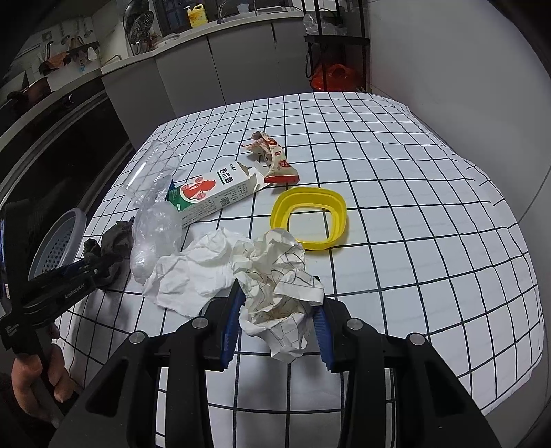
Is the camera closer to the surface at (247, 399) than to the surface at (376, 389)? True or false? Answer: false
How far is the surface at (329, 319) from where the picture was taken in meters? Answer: 0.082
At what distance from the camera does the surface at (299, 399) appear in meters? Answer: 0.117
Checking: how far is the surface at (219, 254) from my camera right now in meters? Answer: 0.181
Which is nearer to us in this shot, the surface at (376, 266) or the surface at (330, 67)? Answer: surface at (376, 266)
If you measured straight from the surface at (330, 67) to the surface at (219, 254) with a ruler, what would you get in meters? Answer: 0.893
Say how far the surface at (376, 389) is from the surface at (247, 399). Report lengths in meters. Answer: 0.119
